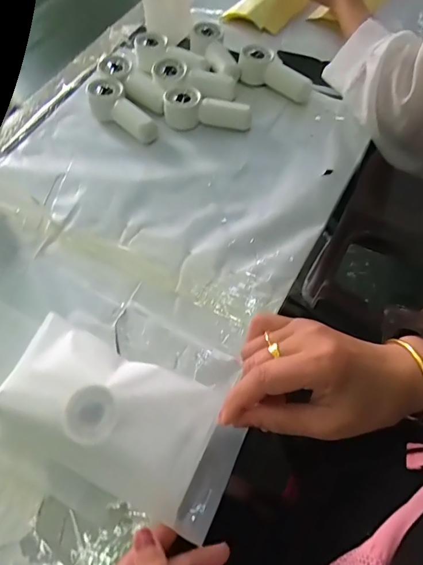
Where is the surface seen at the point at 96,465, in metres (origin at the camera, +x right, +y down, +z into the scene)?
(-0.087, 0.139, 0.302)

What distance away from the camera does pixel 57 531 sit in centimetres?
30.2

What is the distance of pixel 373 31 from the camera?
49.4cm

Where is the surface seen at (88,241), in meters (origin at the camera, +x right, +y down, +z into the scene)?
(-0.134, -0.044, 0.430)

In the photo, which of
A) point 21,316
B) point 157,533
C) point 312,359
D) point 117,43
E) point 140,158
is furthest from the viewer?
point 117,43

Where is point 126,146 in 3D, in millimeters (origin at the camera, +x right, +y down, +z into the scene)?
(-106, -170, 497)

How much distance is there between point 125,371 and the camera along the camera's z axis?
33.5 cm

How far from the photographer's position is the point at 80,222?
0.443m

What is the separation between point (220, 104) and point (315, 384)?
37.4cm

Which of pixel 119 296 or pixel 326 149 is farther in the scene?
pixel 326 149

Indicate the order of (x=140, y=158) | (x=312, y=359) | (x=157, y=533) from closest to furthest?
(x=312, y=359), (x=157, y=533), (x=140, y=158)

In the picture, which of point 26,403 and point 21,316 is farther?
point 21,316

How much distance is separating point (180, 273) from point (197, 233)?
5.3 centimetres

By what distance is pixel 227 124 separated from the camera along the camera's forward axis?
1.642 ft

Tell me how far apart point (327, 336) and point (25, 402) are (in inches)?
9.48

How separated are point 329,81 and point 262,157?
16.8 cm

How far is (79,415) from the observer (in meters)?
0.309

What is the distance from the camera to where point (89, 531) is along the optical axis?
0.985 feet

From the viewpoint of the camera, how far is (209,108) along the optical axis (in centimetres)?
49.2

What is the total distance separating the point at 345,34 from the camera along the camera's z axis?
567mm

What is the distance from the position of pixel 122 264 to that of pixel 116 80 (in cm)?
27.1

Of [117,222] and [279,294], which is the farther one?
[117,222]

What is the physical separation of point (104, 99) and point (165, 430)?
16.17 inches
